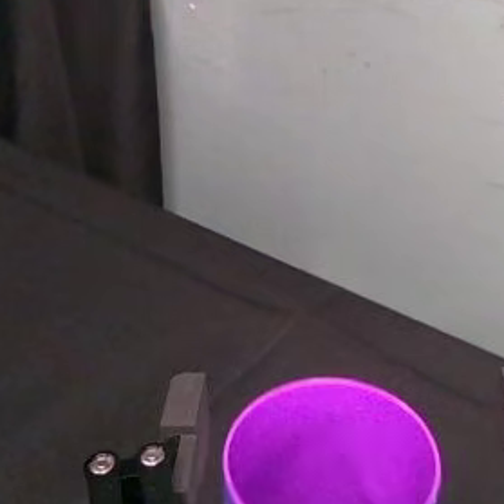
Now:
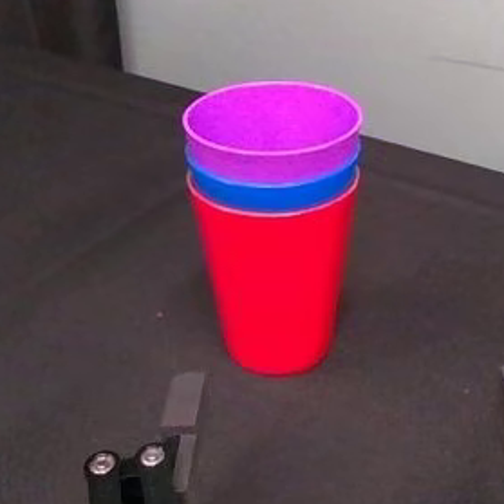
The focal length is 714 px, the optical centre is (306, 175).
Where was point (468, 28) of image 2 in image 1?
out of view
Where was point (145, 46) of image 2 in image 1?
[184, 137]
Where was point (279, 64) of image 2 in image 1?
[323, 170]
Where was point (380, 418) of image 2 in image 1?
out of view
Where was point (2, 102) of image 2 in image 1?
[31, 245]
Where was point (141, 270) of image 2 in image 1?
out of view
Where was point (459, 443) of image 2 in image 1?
out of view
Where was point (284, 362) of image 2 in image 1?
out of view
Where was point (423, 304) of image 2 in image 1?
out of view
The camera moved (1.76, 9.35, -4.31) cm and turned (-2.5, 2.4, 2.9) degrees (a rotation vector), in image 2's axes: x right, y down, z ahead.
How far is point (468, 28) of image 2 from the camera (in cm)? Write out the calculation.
Same point in image 1: out of view, so can't triangulate
Estimated depth ≈ 71.2 cm
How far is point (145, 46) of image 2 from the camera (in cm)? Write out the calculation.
Same point in image 1: (184, 137)
Lens distortion: small
With the camera's turn undone = (184, 137) rotated by (2.5, -2.4, -2.9) degrees = (150, 112)
Shift in y = 112 − 46 = 66 px
Pixels from centre = 112 − 175 = -63 px
Depth = (focal length × move down − pixels from centre × move ahead) ÷ shift = (714 × 9.35 − (-63) × (-4.31)) ÷ 66 = (6675.9 − 271.53) ÷ 66 = 6404.37 ÷ 66 = 97.0 cm
